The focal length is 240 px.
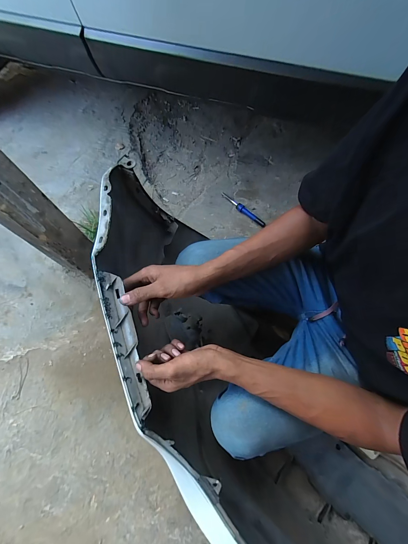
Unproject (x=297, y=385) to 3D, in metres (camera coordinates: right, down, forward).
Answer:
(0.142, 0.172, 0.364)

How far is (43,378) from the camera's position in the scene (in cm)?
76.4

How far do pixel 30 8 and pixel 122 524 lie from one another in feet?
4.554

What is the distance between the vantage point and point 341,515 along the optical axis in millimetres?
615

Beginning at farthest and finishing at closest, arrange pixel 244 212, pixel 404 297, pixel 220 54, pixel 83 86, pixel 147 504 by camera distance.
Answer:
pixel 83 86, pixel 244 212, pixel 147 504, pixel 220 54, pixel 404 297

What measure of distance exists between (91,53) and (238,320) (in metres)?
0.908

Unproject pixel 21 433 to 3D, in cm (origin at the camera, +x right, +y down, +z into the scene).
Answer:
(-54.2, 48.2, 71.0)

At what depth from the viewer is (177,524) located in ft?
2.056

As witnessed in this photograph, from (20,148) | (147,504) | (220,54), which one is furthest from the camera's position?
(20,148)

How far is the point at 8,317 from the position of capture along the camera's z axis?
81.1 centimetres

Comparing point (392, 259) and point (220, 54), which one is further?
point (220, 54)

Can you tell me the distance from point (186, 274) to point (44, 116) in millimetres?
1298

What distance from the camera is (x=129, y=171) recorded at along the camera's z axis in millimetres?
458

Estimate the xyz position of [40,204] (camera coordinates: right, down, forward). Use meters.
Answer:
(-0.385, -0.159, 0.563)

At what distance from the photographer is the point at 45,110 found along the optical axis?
115.4 cm

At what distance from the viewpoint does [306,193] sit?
43.7 cm

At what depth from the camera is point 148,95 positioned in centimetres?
110.9

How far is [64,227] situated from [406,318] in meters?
0.743

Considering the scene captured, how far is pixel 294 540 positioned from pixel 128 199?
92.4 centimetres

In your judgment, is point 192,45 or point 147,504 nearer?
point 192,45

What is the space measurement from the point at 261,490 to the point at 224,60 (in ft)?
3.609

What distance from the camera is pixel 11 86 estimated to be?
1254mm
